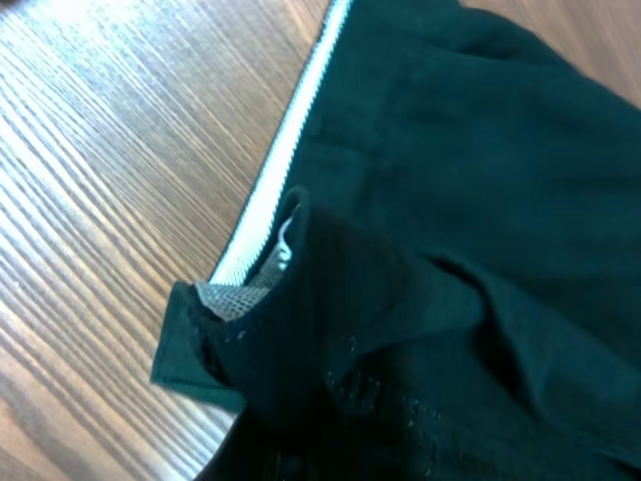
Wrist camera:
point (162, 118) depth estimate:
22.1 cm
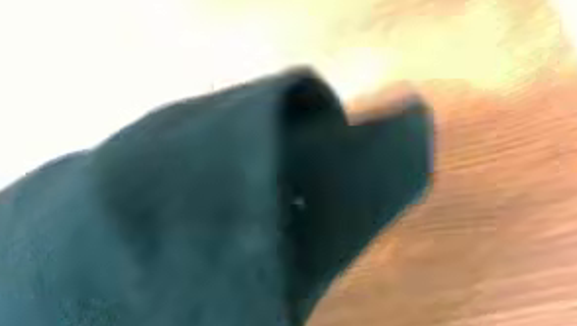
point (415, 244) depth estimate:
27.6 cm
